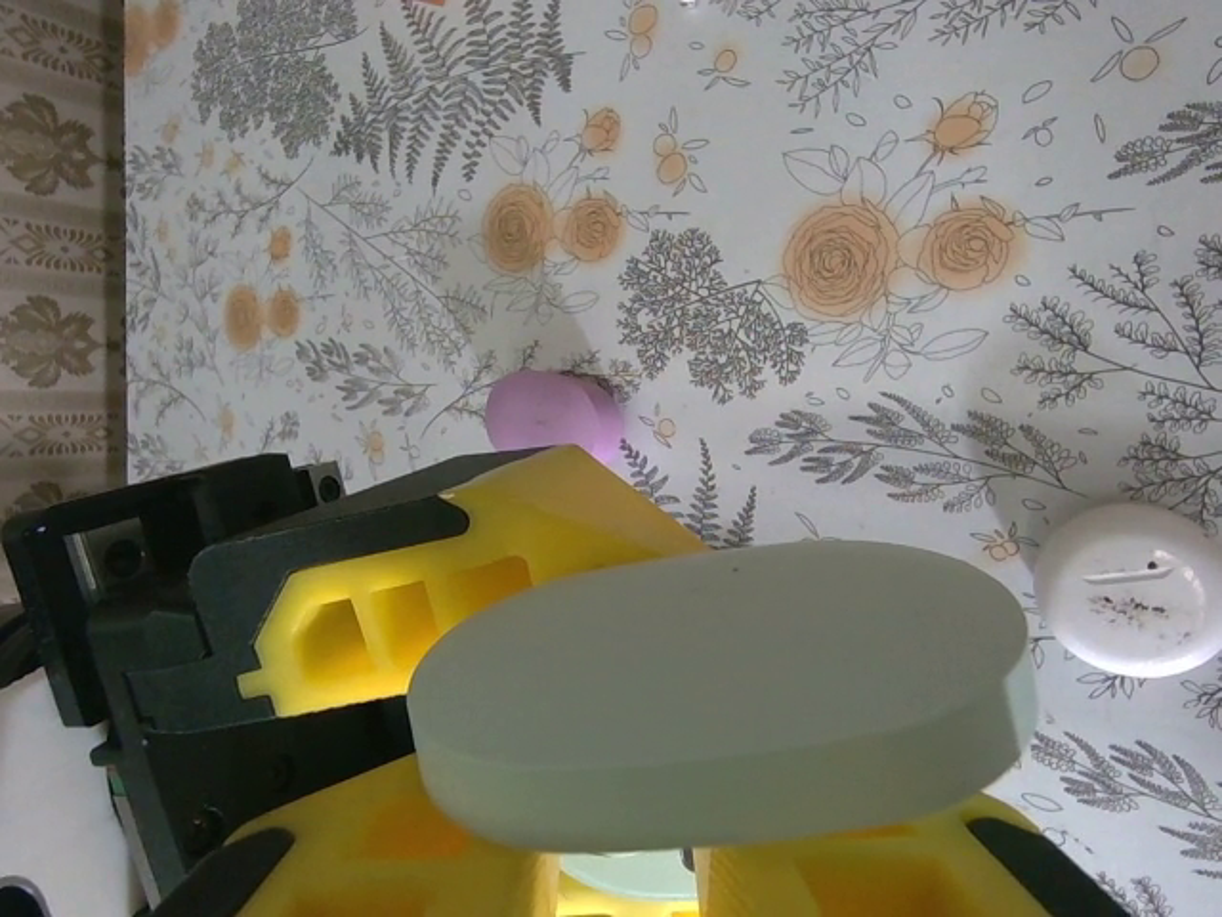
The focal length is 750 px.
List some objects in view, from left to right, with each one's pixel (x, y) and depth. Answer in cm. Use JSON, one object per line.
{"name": "purple soap", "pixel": [526, 409], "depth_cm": 30.4}
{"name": "white round soap", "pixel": [1135, 591], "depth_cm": 20.5}

